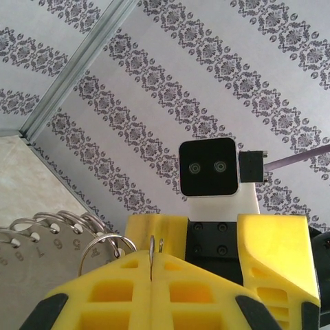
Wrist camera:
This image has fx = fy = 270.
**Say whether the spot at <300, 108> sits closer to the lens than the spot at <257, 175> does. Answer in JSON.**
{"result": false}

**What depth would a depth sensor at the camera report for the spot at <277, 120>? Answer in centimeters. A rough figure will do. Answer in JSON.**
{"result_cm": 63}

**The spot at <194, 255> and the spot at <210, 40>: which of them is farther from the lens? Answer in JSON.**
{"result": "spot at <210, 40>"}

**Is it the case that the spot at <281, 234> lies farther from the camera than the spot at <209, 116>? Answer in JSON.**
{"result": false}

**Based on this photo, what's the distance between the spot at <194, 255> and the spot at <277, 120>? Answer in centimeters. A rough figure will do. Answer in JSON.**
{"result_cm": 53}

